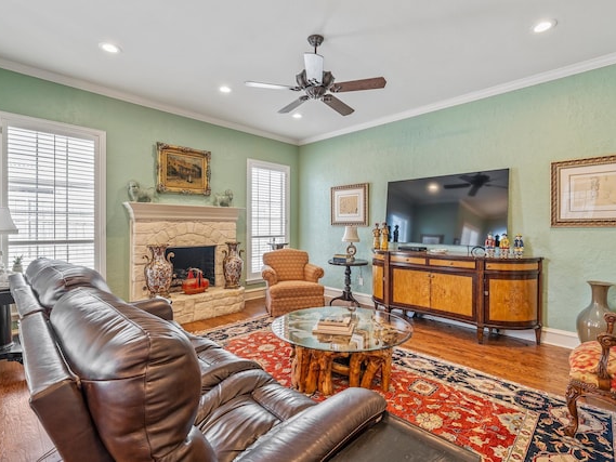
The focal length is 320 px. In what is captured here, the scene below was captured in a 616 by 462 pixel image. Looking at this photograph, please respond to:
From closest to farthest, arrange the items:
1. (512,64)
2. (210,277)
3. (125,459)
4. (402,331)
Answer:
(125,459), (402,331), (512,64), (210,277)

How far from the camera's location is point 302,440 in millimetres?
864

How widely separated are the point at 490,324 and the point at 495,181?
166 cm

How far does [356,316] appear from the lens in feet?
9.18

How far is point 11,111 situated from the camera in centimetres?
339

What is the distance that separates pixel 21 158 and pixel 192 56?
2137 mm

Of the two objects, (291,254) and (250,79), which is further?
(291,254)

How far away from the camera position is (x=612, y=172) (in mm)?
3022

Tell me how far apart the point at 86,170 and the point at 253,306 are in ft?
9.35

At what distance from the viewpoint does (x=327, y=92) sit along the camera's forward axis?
307 centimetres

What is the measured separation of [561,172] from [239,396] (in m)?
3.76

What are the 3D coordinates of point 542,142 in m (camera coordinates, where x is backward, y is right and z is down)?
(-3.45, 2.58, -0.97)

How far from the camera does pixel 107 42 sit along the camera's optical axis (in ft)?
9.73

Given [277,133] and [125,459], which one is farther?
[277,133]

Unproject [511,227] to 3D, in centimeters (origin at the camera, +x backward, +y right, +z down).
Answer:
(-366, 237, -4)

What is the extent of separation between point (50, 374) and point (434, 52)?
3.57 m

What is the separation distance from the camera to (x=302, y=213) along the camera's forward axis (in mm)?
6234

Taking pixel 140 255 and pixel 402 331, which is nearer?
pixel 402 331

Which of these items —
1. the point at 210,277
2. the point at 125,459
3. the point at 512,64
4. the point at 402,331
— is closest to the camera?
the point at 125,459

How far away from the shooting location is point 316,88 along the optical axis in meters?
2.76

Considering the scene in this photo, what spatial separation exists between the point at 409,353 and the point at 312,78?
271cm

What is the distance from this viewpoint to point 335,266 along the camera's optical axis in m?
5.60

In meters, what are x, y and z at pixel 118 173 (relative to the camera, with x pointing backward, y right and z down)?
(-4.15, -2.42, -0.73)
